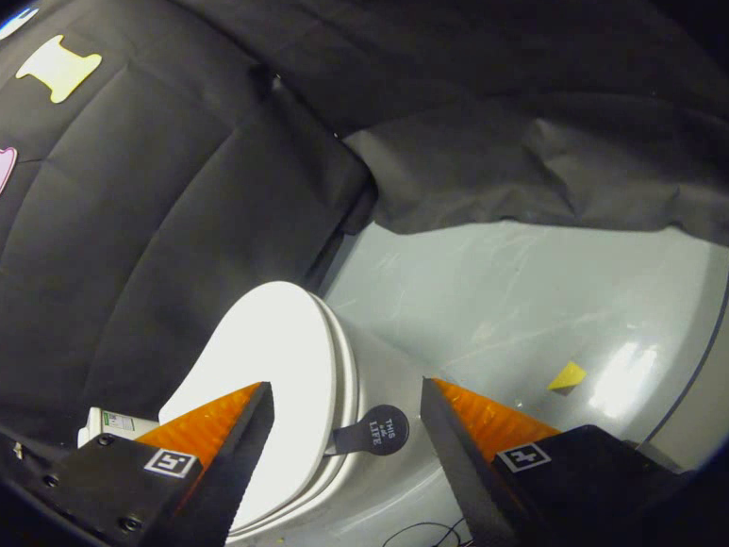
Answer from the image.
depth order the small yellow marker located at (568, 376) vs the black cloth wall located at (161, 196) - farther: black cloth wall
camera distance the spot at (118, 255) minus the spot at (559, 152) (centimetres): 8
closest between the spot at (397, 134) and the spot at (131, 267): spot at (131, 267)
the spot at (169, 141) distance from lens (centimetres): 50
the spot at (113, 316) depth from viewpoint (centimetres): 54
